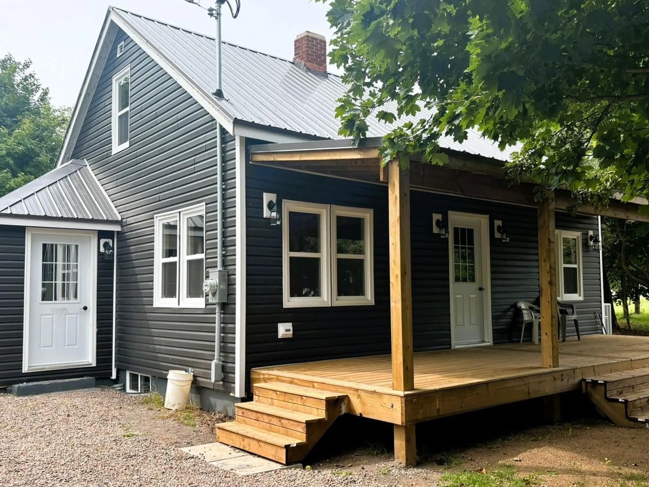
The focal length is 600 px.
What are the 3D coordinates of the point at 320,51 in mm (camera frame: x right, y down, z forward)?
(-74, -3683, 11504)

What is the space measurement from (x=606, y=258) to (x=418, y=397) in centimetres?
1450

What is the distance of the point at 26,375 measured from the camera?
8.67 meters

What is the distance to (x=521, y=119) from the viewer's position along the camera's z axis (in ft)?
14.9

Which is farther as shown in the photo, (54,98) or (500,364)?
(54,98)

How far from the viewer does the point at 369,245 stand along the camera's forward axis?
8.11 meters

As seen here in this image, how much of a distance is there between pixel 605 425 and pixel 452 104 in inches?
165

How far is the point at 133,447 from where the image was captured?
18.9 ft

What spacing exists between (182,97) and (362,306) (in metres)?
3.78

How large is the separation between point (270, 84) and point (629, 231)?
12.0 metres

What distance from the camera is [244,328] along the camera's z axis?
22.2 feet

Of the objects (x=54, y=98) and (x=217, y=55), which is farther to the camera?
(x=54, y=98)

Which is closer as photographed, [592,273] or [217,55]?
[217,55]

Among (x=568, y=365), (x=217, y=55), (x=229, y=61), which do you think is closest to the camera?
(x=568, y=365)

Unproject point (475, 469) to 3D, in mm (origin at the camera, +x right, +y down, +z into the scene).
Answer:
(1260, 1892, 4948)

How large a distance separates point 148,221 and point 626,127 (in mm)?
6405

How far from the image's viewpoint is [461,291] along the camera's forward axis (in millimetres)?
9448

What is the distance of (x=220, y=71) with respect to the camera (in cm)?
775

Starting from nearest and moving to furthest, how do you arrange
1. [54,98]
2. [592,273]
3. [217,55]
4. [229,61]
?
1. [217,55]
2. [229,61]
3. [592,273]
4. [54,98]

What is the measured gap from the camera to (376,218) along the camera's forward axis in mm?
8265

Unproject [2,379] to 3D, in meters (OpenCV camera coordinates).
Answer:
(-4.59, 1.94, 8.46)

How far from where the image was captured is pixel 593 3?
4118 mm

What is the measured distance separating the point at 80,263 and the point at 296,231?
3936 mm
